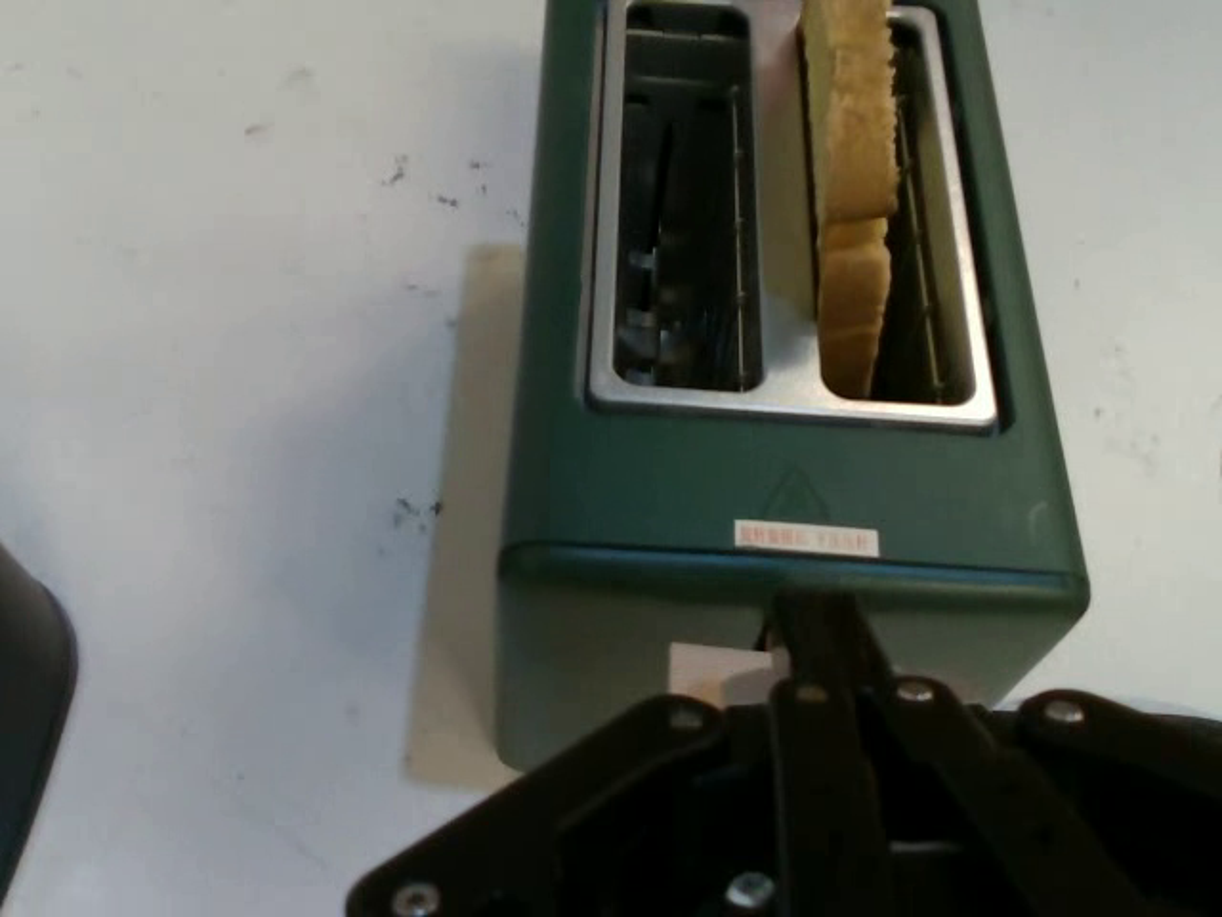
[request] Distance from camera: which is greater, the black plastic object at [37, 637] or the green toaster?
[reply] The black plastic object.
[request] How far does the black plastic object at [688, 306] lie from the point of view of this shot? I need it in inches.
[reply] 14.9 inches.
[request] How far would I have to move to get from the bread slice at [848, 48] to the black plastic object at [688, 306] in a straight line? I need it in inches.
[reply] 5.5 inches.
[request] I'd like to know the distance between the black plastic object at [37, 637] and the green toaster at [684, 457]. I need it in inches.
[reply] 9.2 inches.
